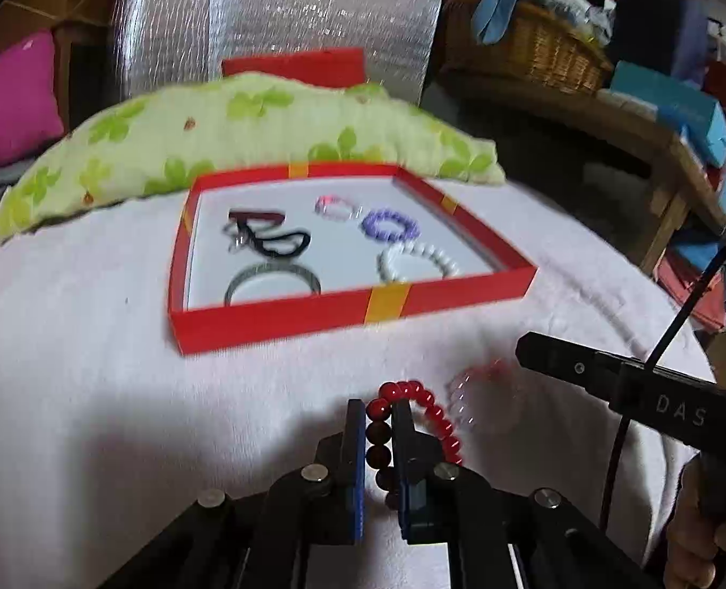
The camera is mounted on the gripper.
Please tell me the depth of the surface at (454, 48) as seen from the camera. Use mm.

Roughly 689 mm from the viewpoint.

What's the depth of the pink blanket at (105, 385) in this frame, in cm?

Approximately 14.2 cm.

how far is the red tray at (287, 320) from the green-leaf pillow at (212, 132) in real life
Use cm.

~34.3 cm

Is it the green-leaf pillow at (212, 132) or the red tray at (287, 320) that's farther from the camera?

The green-leaf pillow is the farther one.

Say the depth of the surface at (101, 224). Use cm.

29.7 cm from the camera.

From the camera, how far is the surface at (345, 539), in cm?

Close to 5.7 cm.

